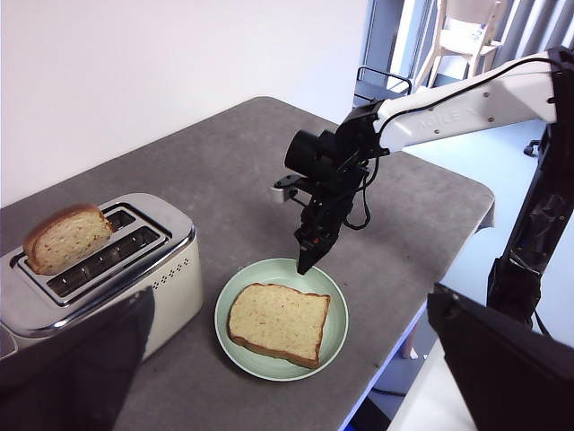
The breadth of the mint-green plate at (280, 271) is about 21 centimeters.
